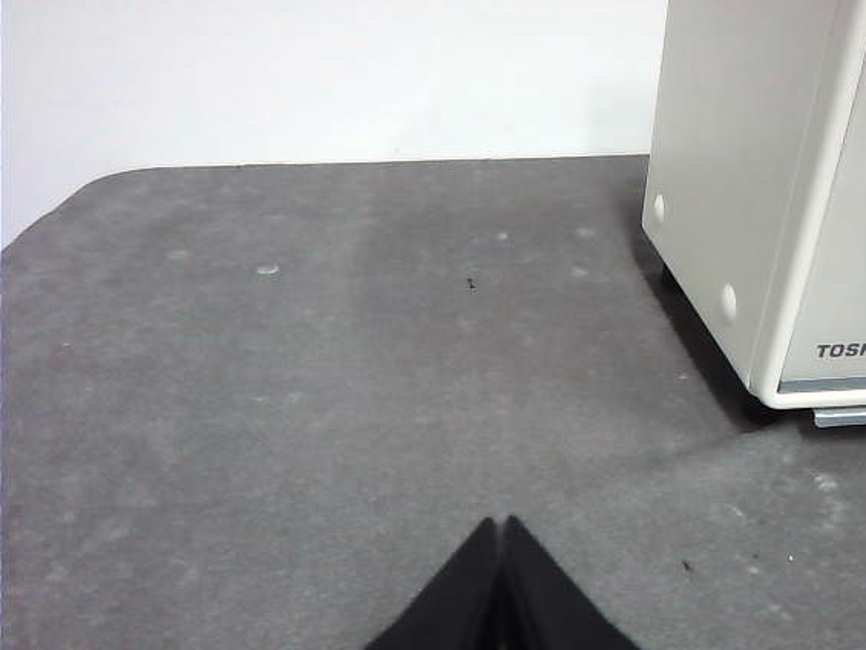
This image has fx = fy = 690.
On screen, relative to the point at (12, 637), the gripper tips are higher.
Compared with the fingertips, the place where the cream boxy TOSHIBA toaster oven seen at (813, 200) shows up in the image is higher.
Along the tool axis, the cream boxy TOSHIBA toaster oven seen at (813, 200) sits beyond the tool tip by 0.157 meters.
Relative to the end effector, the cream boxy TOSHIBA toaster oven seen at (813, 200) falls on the right.
